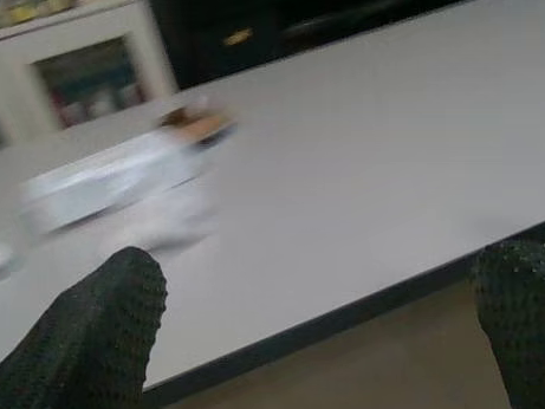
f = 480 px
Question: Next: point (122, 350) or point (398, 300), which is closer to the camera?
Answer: point (122, 350)

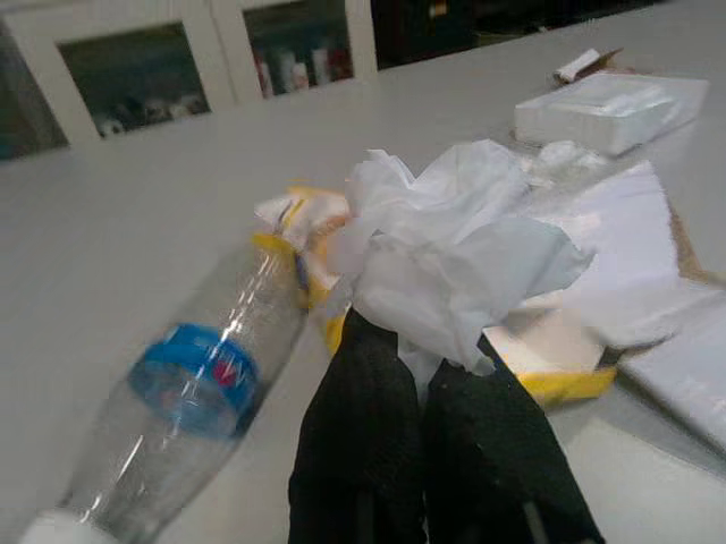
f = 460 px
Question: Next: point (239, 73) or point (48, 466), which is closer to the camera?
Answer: point (48, 466)

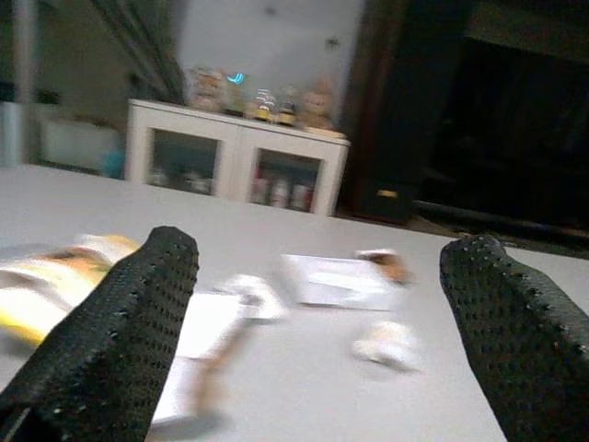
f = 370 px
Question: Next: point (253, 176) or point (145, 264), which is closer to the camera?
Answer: point (145, 264)

